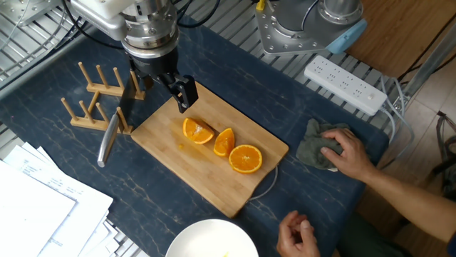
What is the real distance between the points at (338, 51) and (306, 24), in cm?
11.6
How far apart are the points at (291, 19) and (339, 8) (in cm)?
18.3
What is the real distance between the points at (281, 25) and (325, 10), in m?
0.18
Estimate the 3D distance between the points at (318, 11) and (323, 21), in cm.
3.0
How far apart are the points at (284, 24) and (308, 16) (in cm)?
10.2
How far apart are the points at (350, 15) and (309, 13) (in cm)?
12.0
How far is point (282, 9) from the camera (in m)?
0.96
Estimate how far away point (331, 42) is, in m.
0.88
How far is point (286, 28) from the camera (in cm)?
99.5
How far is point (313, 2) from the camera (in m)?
0.89
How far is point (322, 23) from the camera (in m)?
0.86
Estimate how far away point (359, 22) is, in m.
0.84
